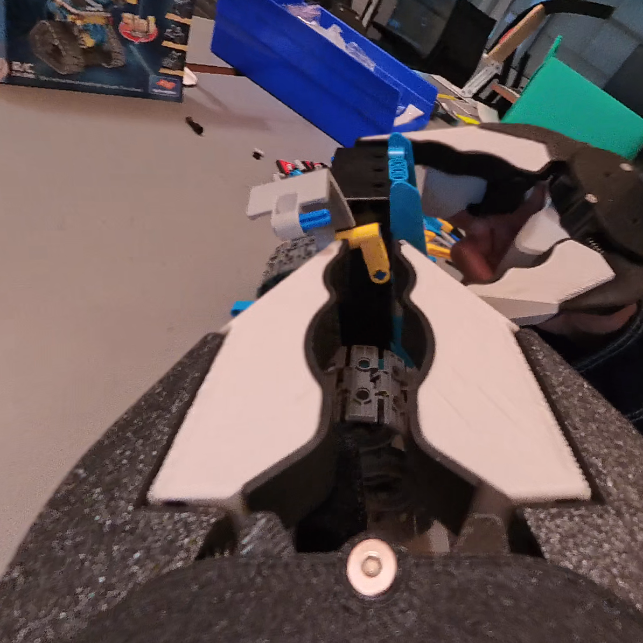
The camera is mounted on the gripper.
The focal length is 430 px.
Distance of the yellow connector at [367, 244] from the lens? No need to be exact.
14 cm
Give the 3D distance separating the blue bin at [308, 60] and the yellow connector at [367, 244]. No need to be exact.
50 cm
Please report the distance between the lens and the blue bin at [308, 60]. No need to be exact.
53 cm
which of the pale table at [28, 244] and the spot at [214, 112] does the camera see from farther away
the spot at [214, 112]
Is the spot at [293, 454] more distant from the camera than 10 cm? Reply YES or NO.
NO
